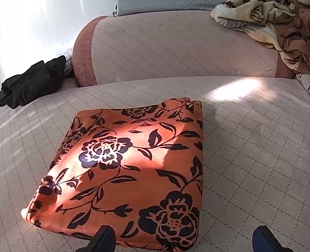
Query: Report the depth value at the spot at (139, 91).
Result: 560 mm
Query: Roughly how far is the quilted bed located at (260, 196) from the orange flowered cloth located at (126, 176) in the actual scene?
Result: 196 mm
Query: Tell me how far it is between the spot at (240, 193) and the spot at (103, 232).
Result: 233 mm
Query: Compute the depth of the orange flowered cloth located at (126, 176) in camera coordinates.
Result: 255 mm
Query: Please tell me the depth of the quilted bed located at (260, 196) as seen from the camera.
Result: 254 mm
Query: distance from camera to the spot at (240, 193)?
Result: 263 mm
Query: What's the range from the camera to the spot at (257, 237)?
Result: 87 mm
